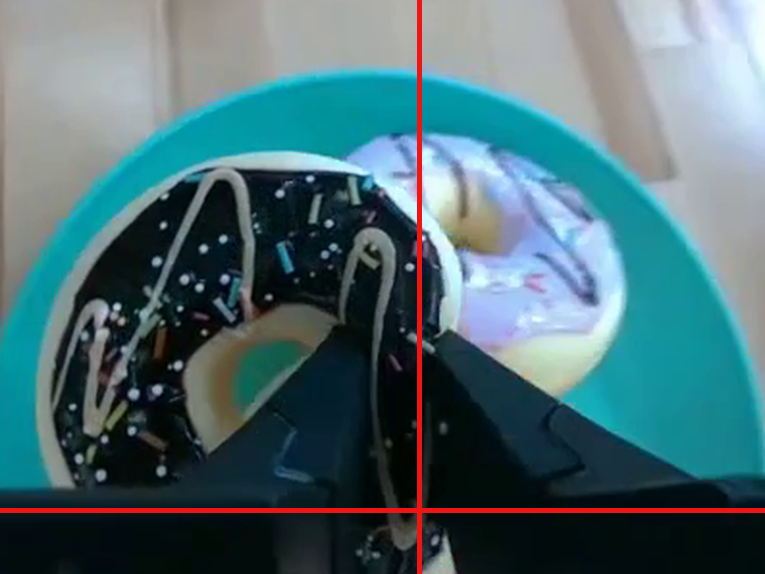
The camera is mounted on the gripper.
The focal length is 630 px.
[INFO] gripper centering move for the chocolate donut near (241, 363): Left by 29mm, down by 1mm
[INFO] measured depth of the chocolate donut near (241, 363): 112mm
